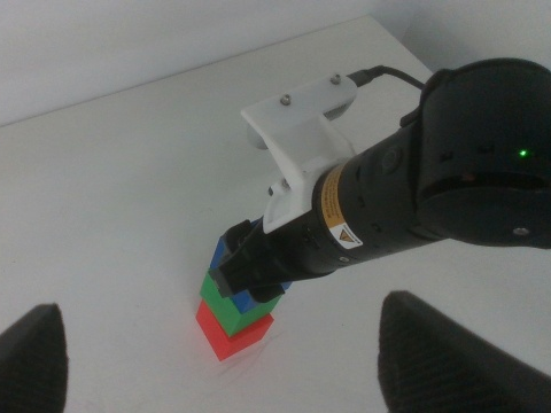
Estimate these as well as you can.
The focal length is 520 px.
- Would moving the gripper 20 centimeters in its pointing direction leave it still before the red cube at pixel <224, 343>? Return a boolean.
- True
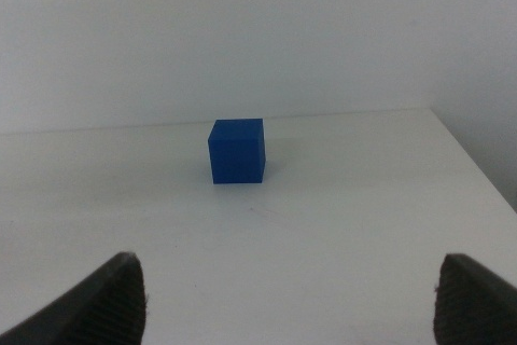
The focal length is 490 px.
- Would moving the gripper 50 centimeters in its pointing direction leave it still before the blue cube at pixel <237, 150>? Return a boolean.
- False
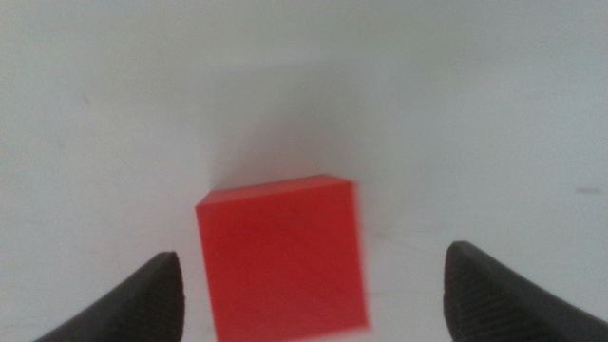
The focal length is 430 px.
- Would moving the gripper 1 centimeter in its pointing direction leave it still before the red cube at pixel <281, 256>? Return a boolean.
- True
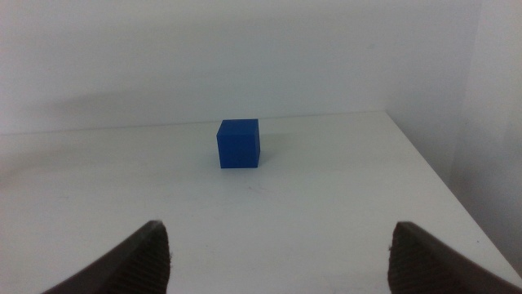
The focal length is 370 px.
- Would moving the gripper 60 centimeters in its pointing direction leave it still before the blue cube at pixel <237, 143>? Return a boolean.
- False
